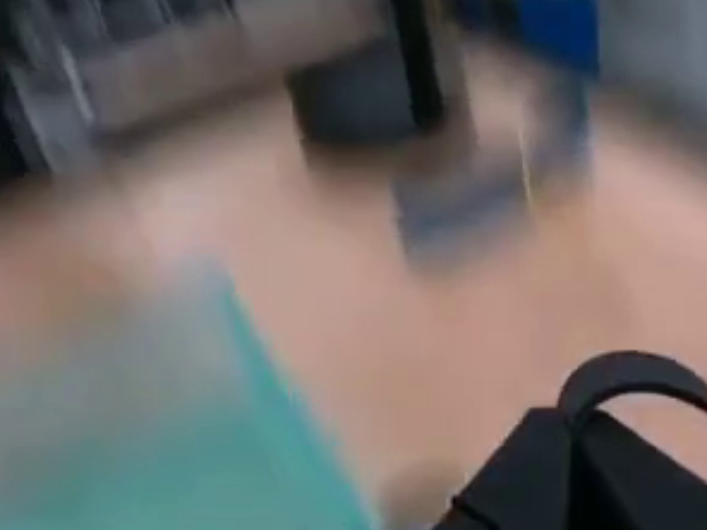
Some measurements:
- I want to know how far the surface at x=382, y=152 is from the camera. Report lengths in cm. A rough figure will do. Just the number.
= 53
- Looking at this photo, is the surface at x=360, y=154 farther from the camera than the surface at x=202, y=490? (Y/N)
= Y.
- Estimate the distance from the camera to the surface at x=355, y=20. Report lengths in cm. A rough figure will do. Just the number.
= 76
- Camera distance of the surface at x=499, y=41? Report lengths in cm. A rough figure will do. Just the number.
= 66
- How far from the camera would you say the surface at x=581, y=85 is? Report lengths in cm. A rough figure will do. Just the number.
= 55
